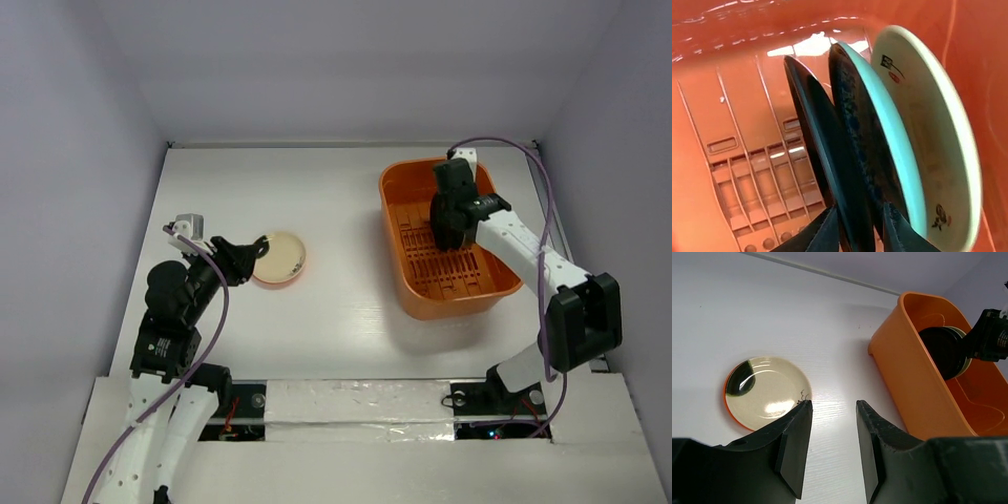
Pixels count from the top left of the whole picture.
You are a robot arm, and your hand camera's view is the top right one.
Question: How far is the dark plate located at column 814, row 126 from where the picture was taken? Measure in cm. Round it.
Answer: 13

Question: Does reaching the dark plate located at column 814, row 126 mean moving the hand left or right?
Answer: left

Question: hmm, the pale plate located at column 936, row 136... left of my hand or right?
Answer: right

